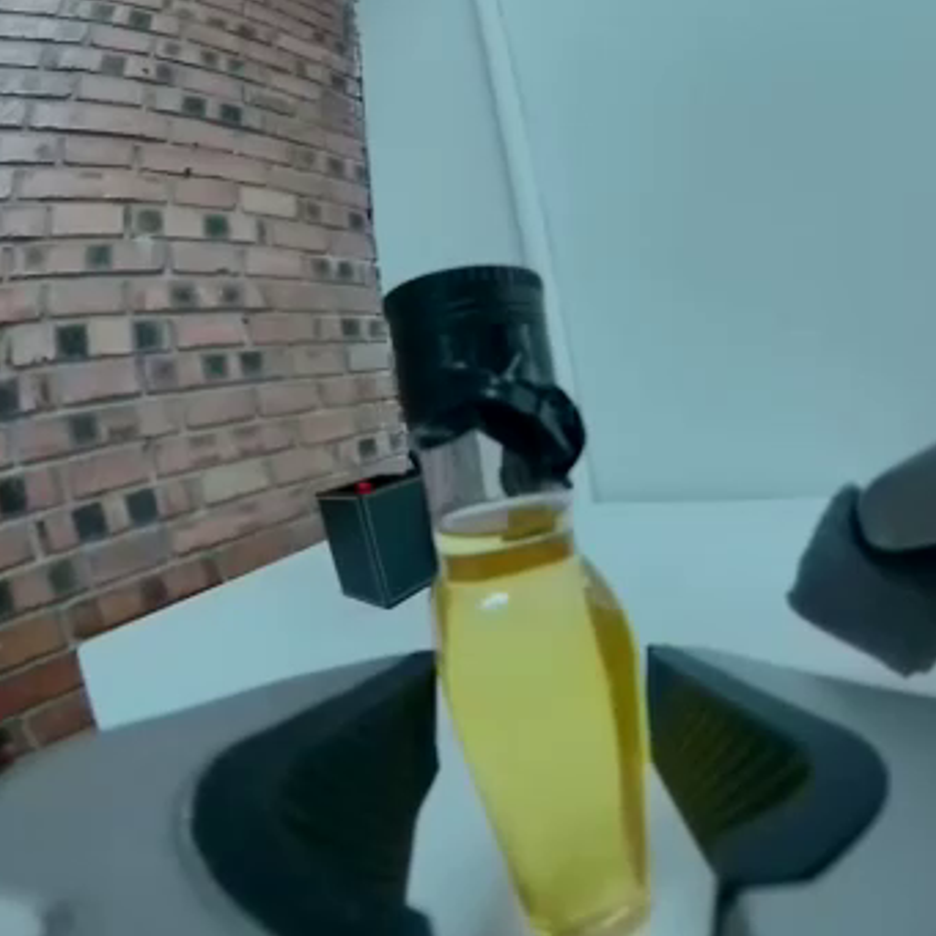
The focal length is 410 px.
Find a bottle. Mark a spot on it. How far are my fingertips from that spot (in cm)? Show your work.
Where the fingertips would meet: at (554, 638), depth ≈ 11.0 cm
Bottle: at (536, 643), depth ≈ 7.2 cm
Forward = object depth − fingertip depth = 7.2 − 11.0 = -3.8 cm
Right of the fingertips ≈ -0.6 cm
Down from the fingertips ≈ -1.7 cm
Straight-line distance = √(forward² + right² + down²) = √((-3.8)² + (-0.6)² + (-1.7)²) = 4.2 cm
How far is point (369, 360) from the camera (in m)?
0.775
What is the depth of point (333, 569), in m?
0.488
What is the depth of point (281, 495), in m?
0.620
